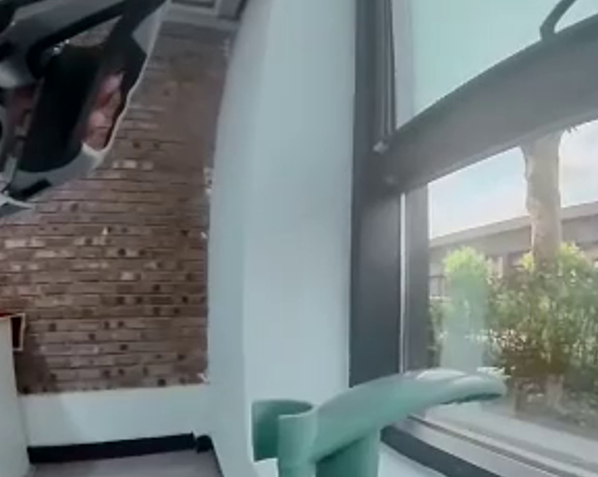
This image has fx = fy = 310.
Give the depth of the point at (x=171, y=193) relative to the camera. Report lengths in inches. I'd estimate 68.7in.
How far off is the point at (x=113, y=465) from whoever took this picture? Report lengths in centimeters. I'd say 117.6cm.
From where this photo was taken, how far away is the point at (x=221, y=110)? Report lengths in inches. Maybe 72.9in.
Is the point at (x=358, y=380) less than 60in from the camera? yes
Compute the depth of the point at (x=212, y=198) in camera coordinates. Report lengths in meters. 1.674m.
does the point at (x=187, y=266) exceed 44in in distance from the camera yes
